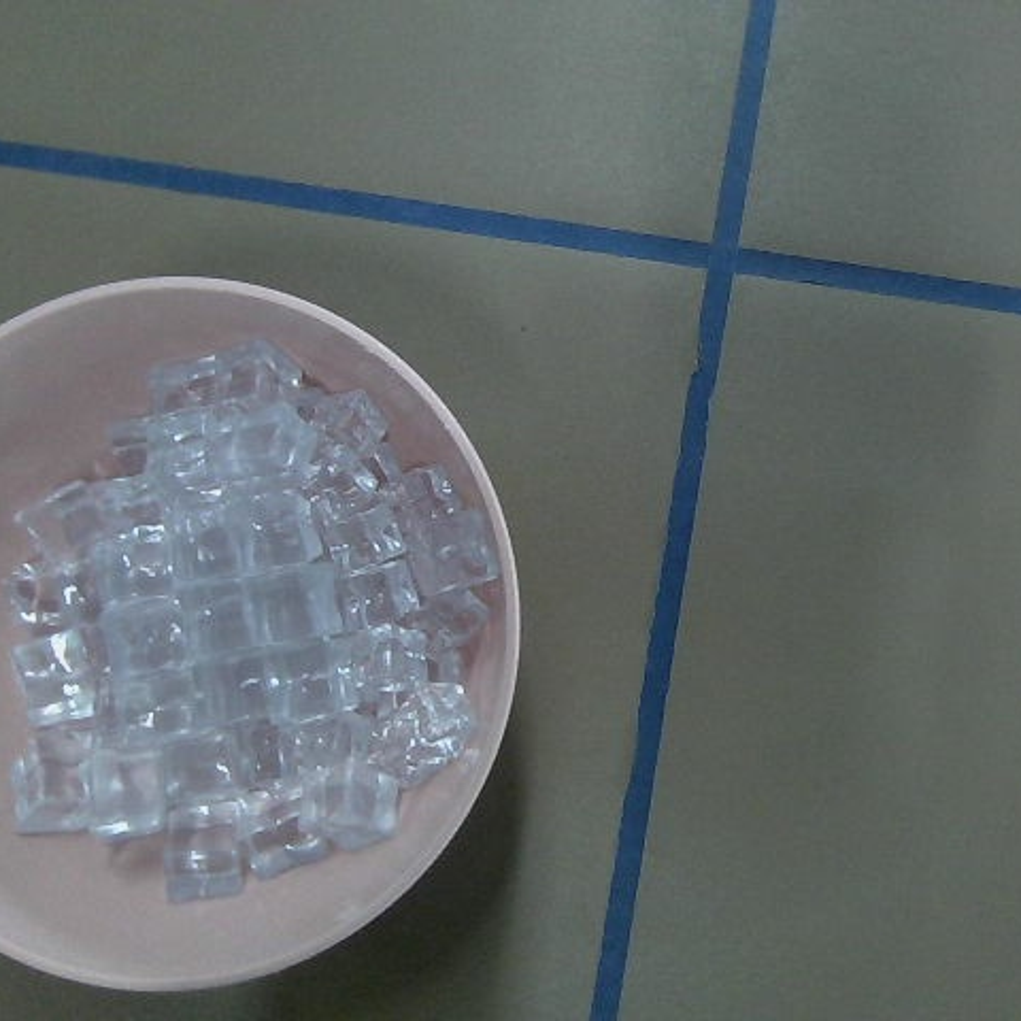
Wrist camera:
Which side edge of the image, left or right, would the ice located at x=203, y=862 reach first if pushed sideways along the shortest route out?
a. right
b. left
b

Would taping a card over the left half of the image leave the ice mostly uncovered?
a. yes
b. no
b

